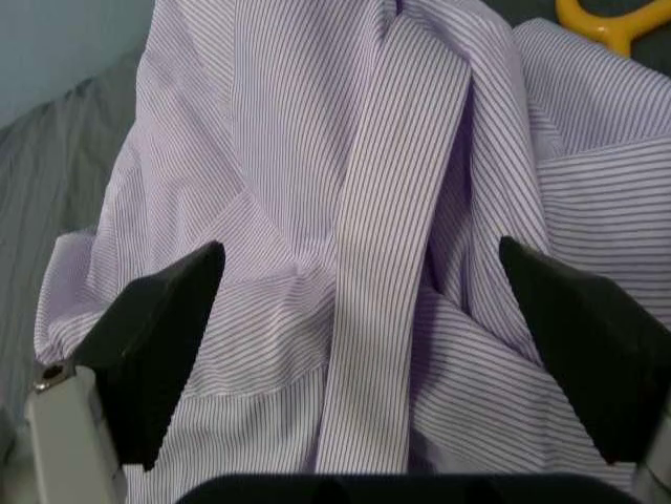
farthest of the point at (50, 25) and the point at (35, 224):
the point at (50, 25)
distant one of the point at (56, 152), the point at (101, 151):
the point at (56, 152)
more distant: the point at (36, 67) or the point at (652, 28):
the point at (36, 67)
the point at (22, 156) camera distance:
60.4 cm
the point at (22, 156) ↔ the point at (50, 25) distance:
18.0 cm
